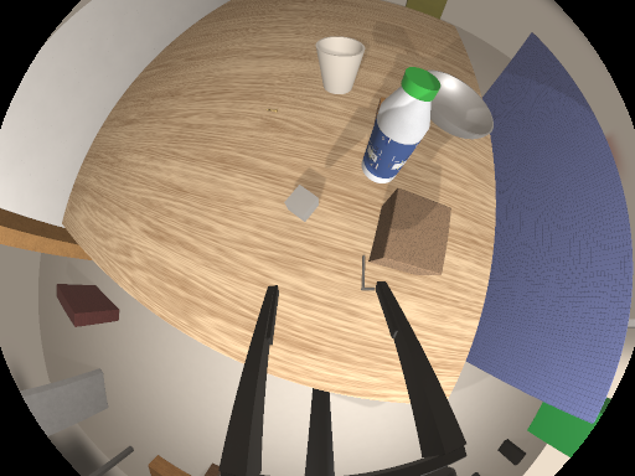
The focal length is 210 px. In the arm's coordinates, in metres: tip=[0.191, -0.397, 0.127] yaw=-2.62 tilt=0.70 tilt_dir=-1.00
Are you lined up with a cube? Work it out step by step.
Cube: pixel (301, 202)
Where the gripper would land if lowered vertically: (325, 281)
Error right in the picture ≈ -0.023 m
Error up in the picture ≈ 0.087 m
Picture right, in the arm's axes = (cos(yaw), sin(yaw)) = (cos(-2.62), sin(-2.62)) = (-0.867, -0.498)
Picture up, in the arm's axes = (-sin(yaw), cos(yaw)) = (0.498, -0.867)
Move = error right × picture right + error up × picture up = -0.023 × (-0.867, -0.498) + 0.087 × (0.498, -0.867) = (0.063, -0.064) m
Target = tip + move = (0.191, -0.397) + (0.063, -0.064) = (0.254, -0.461) m
Length of the move = √(0.063² + (-0.064)²) = 0.090 m
Lined up (within 0.02 m)? 0.090 ≥ 0.02, so no
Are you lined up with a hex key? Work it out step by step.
Hex key: pixel (362, 284)
Where the gripper would land if lowered vertically: (325, 281)
Error right in the picture ≈ 0.044 m
Error up in the picture ≈ -0.006 m
Picture right, in the arm's axes = (cos(yaw), sin(yaw)) = (cos(-2.62), sin(-2.62)) = (-0.867, -0.498)
Picture up, in the arm's axes = (-sin(yaw), cos(yaw)) = (0.498, -0.867)
Move = error right × picture right + error up × picture up = 0.044 × (-0.867, -0.498) + (-0.006) × (0.498, -0.867) = (-0.041, -0.017) m
Target = tip + move = (0.191, -0.397) + (-0.041, -0.017) = (0.150, -0.414) m
Length of the move = √((-0.041)² + (-0.017)²) = 0.044 m
Lined up (within 0.02 m)? 0.044 ≥ 0.02, so no
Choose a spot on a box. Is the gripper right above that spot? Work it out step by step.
Box: pixel (412, 234)
Where the gripper would land if lowered vertically: (325, 281)
Error right in the picture ≈ 0.083 m
Error up in the picture ≈ 0.041 m
Picture right, in the arm's axes = (cos(yaw), sin(yaw)) = (cos(-2.62), sin(-2.62)) = (-0.867, -0.498)
Picture up, in the arm's axes = (-sin(yaw), cos(yaw)) = (0.498, -0.867)
Move = error right × picture right + error up × picture up = 0.083 × (-0.867, -0.498) + 0.041 × (0.498, -0.867) = (-0.052, -0.077) m
Target = tip + move = (0.191, -0.397) + (-0.052, -0.077) = (0.139, -0.474) m
Length of the move = √((-0.052)² + (-0.077)²) = 0.093 m
Lined up (within 0.02 m)? 0.093 ≥ 0.02, so no
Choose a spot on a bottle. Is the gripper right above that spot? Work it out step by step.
Bottle: pixel (399, 125)
Where the gripper would land if lowered vertically: (325, 281)
Error right in the picture ≈ 0.067 m
Error up in the picture ≈ 0.126 m
Picture right, in the arm's axes = (cos(yaw), sin(yaw)) = (cos(-2.62), sin(-2.62)) = (-0.867, -0.498)
Picture up, in the arm's axes = (-sin(yaw), cos(yaw)) = (0.498, -0.867)
Move = error right × picture right + error up × picture up = 0.067 × (-0.867, -0.498) + 0.126 × (0.498, -0.867) = (0.005, -0.143) m
Target = tip + move = (0.191, -0.397) + (0.005, -0.143) = (0.196, -0.540) m
Length of the move = √(0.005² + (-0.143)²) = 0.143 m
Lined up (within 0.02 m)? 0.143 ≥ 0.02, so no
